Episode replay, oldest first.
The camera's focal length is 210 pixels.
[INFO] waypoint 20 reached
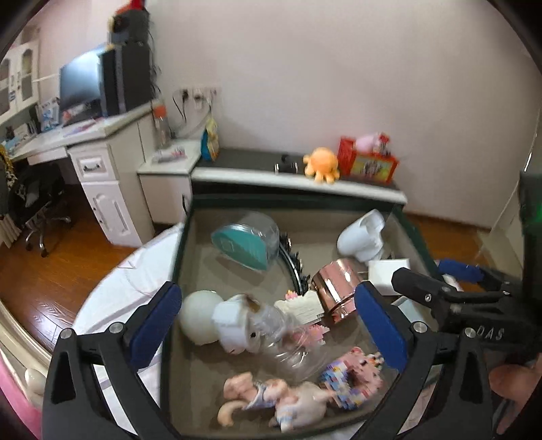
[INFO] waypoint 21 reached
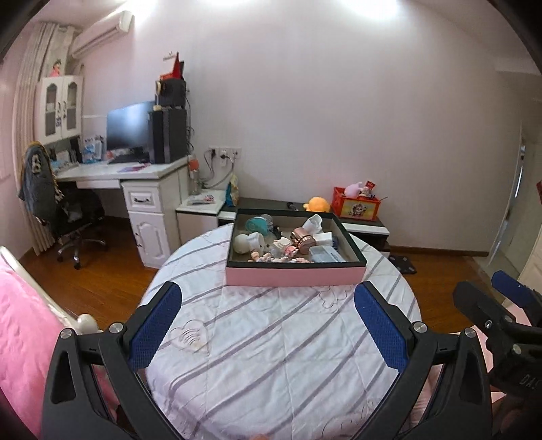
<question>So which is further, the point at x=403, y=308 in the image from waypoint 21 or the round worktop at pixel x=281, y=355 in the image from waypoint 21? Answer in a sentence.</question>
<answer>The point at x=403, y=308 in the image from waypoint 21 is more distant.</answer>
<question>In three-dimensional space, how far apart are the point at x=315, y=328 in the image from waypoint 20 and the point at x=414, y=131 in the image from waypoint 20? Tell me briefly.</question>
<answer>Best guess: 149.2 cm.</answer>
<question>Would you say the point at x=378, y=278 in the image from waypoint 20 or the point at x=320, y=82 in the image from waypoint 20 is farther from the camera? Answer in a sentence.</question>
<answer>I think the point at x=320, y=82 in the image from waypoint 20.</answer>
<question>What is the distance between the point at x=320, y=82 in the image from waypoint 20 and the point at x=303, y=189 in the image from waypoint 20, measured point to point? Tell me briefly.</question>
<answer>About 62.8 cm apart.</answer>
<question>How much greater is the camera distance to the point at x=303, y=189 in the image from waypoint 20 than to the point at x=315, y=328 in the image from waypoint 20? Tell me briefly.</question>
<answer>79.6 cm farther.</answer>
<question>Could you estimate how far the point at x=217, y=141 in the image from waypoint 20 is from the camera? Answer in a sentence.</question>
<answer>The depth is 108.4 cm.</answer>
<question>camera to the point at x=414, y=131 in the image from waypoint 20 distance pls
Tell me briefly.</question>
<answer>Close to 105.0 cm.</answer>
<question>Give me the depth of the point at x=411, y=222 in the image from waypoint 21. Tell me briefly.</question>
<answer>About 160.6 cm from the camera.</answer>
